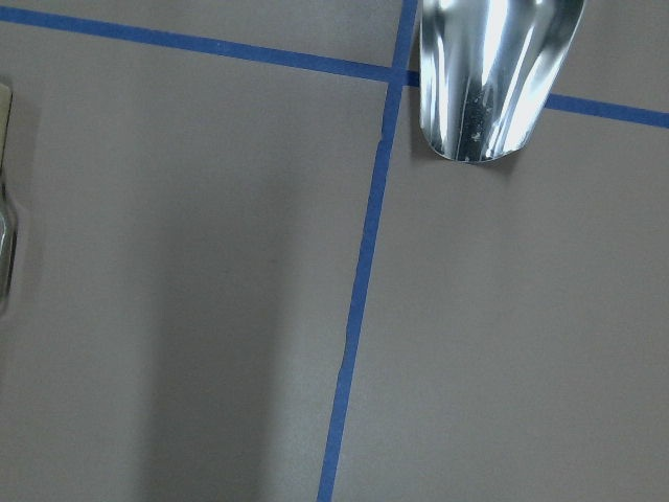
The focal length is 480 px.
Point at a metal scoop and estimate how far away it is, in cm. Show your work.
Position in the image: (509, 77)
Opposite edges: (420, 81), (553, 81)
Apparent span = 553 - 420 = 133 px
Real span ~ 7.9 cm
Depth = focal length * real span / apparent span = 480 * 7.9 / 133 = 28.5 cm
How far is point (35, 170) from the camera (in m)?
0.33
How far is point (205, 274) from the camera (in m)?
0.33
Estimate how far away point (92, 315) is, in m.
0.34
